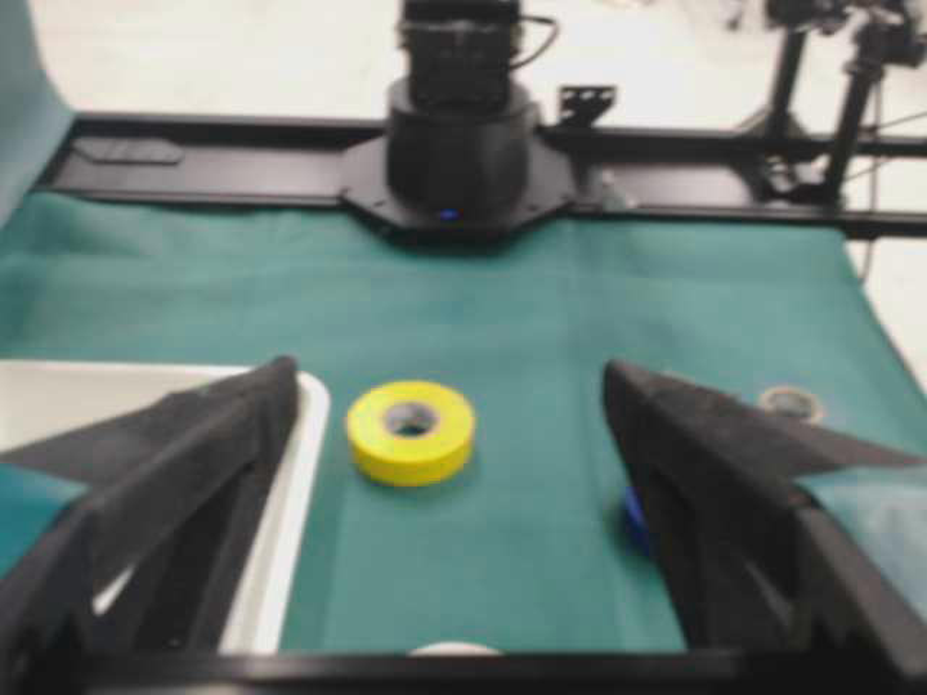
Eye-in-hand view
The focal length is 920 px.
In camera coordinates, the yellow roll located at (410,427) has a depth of 57.6 centimeters.
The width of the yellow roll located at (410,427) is 7.5 centimeters.
